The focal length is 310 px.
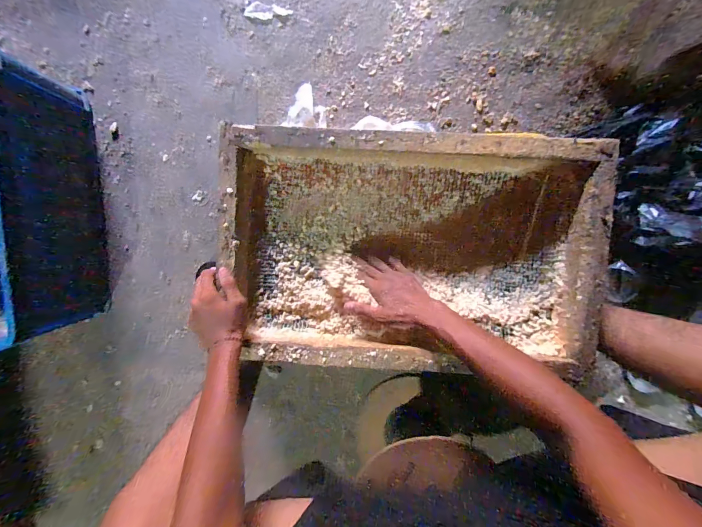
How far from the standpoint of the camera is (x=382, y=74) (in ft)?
2.40

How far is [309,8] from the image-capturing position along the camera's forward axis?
0.73m

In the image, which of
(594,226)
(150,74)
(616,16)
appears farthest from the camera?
(150,74)

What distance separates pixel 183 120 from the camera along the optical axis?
766 millimetres

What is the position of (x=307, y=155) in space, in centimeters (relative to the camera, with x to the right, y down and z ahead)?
(-7.8, -19.2, 54.5)

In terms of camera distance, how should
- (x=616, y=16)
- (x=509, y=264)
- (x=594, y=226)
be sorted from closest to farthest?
1. (x=594, y=226)
2. (x=509, y=264)
3. (x=616, y=16)

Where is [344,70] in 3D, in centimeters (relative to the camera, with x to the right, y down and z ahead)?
(-1.5, -46.6, 74.0)

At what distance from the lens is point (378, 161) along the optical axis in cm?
53.8

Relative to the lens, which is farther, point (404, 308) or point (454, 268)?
point (454, 268)

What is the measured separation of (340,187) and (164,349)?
2.252 ft

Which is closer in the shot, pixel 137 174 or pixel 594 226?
pixel 594 226

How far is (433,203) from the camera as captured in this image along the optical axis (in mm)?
559

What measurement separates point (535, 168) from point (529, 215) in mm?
79

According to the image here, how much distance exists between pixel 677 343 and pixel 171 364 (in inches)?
42.76

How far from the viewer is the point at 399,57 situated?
72.5 centimetres

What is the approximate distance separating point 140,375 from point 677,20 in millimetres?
1477

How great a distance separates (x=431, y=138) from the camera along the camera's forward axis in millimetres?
478

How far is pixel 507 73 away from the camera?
2.327 ft

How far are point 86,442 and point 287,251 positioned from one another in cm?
82.3

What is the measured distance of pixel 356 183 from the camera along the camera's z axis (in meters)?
0.56

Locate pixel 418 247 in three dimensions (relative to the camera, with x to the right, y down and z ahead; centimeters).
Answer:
(12.7, -3.0, 57.7)

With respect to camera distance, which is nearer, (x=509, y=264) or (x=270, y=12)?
(x=509, y=264)

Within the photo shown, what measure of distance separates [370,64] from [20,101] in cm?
73.3
